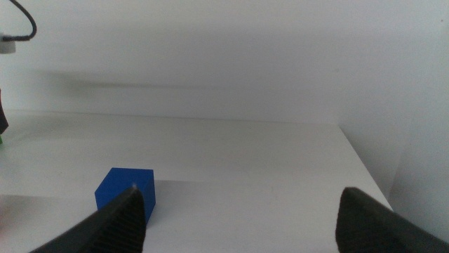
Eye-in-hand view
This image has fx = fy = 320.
1. How far in the gripper's pointing direction does the blue cube at column 122, row 178 lie beyond the fingertips, in centimeters?
Around 22.6 centimetres
2. Tell me which way, left or right, the TCP should go for the blue cube at column 122, row 178.
Left
